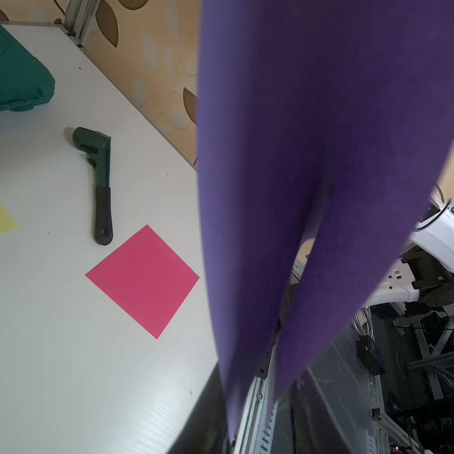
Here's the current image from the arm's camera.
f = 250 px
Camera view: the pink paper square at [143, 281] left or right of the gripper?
left
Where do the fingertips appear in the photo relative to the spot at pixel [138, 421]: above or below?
above
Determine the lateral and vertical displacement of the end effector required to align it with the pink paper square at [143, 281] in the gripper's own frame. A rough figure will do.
left: 21 cm; down: 19 cm
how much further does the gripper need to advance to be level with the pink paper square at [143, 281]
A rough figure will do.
29 cm
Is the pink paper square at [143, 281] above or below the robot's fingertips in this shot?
above
